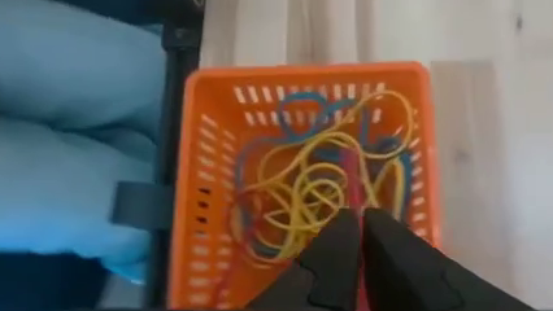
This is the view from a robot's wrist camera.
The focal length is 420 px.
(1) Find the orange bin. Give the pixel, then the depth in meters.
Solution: (299,180), 0.225 meters
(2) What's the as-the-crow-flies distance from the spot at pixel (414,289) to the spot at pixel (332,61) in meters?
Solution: 0.206 meters
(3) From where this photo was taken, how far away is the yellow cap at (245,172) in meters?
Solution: I can't spot any yellow cap.
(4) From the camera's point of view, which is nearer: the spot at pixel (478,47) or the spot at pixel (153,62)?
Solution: The spot at pixel (478,47)
